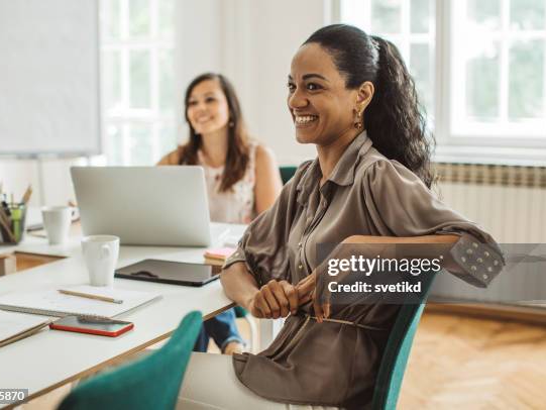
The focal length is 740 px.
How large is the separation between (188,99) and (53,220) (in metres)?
0.98

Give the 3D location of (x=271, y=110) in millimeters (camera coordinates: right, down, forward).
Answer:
(-6, -524, 4125)

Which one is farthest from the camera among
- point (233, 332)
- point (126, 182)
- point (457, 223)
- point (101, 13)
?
point (101, 13)

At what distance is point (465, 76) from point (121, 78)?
229 centimetres

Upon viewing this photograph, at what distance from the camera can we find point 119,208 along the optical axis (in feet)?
6.87

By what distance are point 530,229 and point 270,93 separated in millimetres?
1545

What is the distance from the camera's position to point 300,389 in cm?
143

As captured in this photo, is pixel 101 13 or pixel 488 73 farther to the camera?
pixel 101 13

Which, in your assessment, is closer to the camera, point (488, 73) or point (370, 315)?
point (370, 315)

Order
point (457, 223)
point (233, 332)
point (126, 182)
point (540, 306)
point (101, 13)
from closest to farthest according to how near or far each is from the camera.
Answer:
point (457, 223) < point (126, 182) < point (233, 332) < point (540, 306) < point (101, 13)

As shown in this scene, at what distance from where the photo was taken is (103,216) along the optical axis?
2.11 meters

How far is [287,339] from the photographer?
1535mm

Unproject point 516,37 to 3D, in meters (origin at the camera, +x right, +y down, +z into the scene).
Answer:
(1.23, -0.85, 3.79)

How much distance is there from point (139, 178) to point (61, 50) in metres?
2.47

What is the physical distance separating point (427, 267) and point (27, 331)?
2.41 ft

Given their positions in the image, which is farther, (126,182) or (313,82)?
(126,182)

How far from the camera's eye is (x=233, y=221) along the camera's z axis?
2.85m

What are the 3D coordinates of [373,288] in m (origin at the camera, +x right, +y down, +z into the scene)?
(0.19, 0.16, 1.41)

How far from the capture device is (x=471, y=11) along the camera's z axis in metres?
3.85

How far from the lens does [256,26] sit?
4.11 metres

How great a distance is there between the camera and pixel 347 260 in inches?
55.3

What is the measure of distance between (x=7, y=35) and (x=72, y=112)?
0.55m

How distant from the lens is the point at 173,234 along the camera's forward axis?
213 cm
